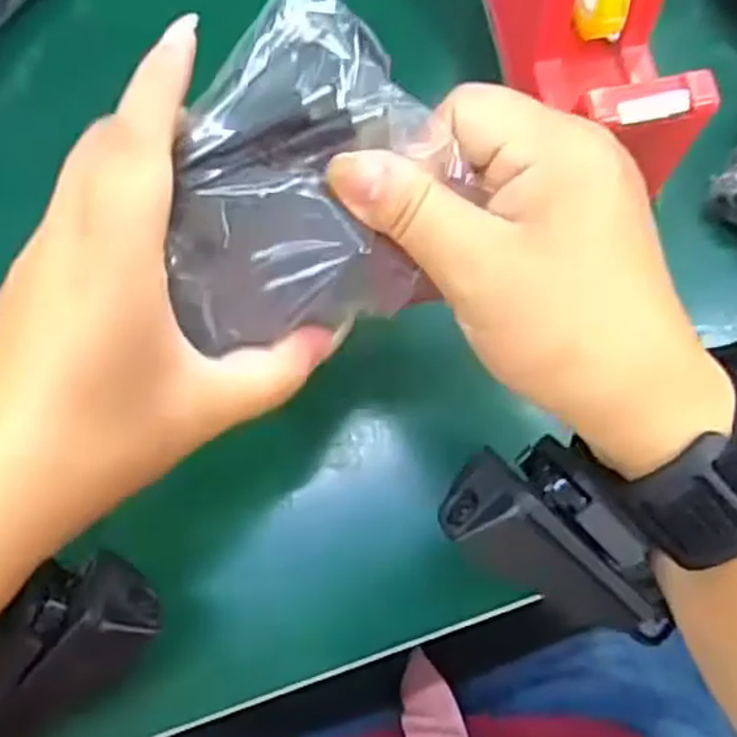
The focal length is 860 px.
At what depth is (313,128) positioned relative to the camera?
0.223m

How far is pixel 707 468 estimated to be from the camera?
8.78 inches

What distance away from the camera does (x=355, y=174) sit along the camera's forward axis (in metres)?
0.226

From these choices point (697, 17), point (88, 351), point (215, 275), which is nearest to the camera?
point (88, 351)

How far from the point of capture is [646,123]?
11.94 inches

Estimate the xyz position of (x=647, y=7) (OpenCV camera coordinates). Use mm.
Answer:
(109, -141, 332)

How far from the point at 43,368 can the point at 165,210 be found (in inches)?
2.02

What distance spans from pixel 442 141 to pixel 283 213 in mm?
48

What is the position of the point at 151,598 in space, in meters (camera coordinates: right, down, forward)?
(-0.069, 0.073, 0.276)

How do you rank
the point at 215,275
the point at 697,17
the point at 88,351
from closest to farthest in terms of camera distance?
the point at 88,351
the point at 215,275
the point at 697,17

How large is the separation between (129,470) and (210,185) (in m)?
0.079

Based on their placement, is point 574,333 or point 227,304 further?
point 227,304

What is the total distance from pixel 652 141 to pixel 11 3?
0.920 ft

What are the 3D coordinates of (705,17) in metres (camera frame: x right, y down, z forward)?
(0.166, -0.174, 0.422)

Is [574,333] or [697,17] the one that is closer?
[574,333]

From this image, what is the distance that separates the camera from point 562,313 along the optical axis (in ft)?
0.715

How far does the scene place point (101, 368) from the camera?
0.218m

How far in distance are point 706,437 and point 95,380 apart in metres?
0.157

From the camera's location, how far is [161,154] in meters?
0.218

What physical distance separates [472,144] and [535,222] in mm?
29

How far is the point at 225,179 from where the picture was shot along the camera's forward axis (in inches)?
8.96

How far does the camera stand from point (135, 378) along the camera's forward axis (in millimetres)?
223

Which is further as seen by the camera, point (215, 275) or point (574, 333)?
point (215, 275)
